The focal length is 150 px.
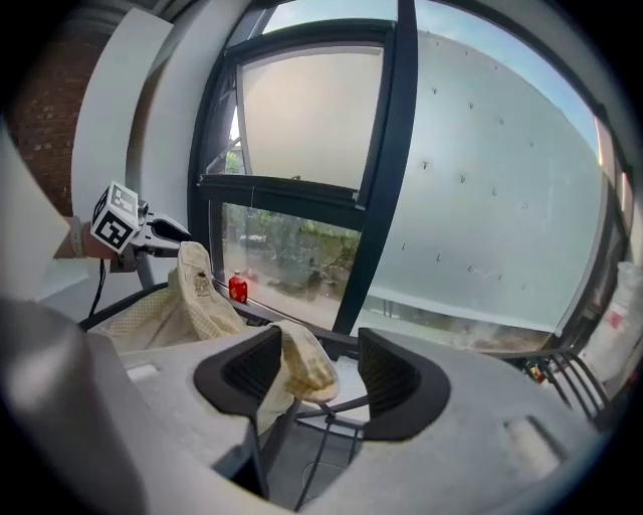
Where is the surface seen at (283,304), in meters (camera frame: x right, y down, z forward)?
(-0.192, 0.275, 0.821)

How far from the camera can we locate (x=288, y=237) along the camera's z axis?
67.5 centimetres

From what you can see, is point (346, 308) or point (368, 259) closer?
point (368, 259)

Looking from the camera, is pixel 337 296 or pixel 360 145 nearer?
pixel 360 145

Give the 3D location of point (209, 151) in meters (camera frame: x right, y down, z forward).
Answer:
(-0.567, -0.544, 0.601)

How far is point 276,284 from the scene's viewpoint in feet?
2.602

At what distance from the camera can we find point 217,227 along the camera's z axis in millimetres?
819

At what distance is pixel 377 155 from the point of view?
1.266ft

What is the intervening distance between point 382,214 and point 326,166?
325 millimetres

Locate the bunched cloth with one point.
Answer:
(200,301)

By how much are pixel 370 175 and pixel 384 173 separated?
46 millimetres

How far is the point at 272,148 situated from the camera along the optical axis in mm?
611

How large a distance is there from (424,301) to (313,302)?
510mm

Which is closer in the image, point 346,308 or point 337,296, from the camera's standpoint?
point 346,308

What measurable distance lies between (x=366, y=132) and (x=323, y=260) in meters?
0.544

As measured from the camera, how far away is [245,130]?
66.7 cm

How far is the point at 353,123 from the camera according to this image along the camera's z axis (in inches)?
18.58

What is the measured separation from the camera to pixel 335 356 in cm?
63.3
